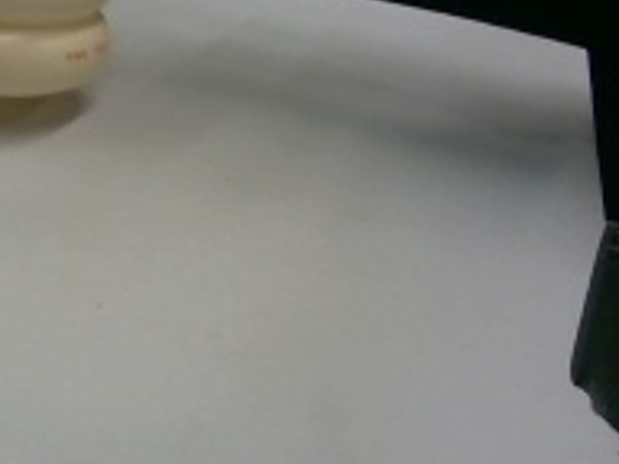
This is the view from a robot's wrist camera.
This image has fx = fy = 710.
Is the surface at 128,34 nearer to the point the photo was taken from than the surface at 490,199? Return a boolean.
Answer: false
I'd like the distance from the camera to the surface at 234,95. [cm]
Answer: 39.6 cm
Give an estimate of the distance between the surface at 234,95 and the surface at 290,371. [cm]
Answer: 21.3 cm
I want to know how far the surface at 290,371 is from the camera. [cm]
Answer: 22.4 cm
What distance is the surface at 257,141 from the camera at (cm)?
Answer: 35.5 cm
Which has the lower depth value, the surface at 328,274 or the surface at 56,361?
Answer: the surface at 56,361
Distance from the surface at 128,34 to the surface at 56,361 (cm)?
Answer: 30.2 cm
